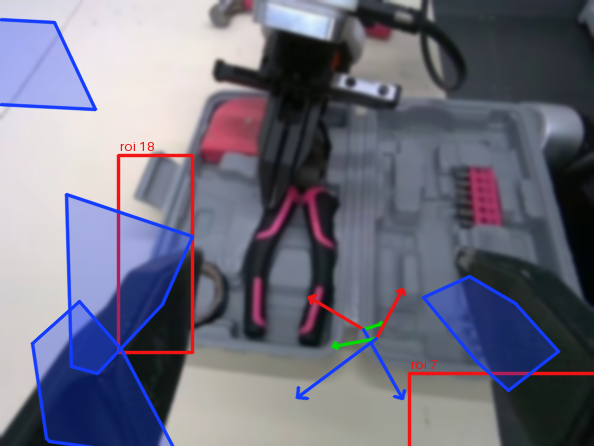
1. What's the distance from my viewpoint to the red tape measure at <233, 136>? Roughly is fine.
10 inches
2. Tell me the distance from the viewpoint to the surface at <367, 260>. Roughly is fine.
8 inches
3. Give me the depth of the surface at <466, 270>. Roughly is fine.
4 inches
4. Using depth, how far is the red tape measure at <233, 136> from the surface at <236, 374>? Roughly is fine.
6 inches
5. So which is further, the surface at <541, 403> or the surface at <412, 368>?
the surface at <412, 368>
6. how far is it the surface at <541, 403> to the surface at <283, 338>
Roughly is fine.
6 inches
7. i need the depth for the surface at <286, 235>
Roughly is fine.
10 inches
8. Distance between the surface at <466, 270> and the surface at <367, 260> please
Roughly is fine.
5 inches
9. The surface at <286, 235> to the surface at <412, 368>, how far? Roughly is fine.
4 inches
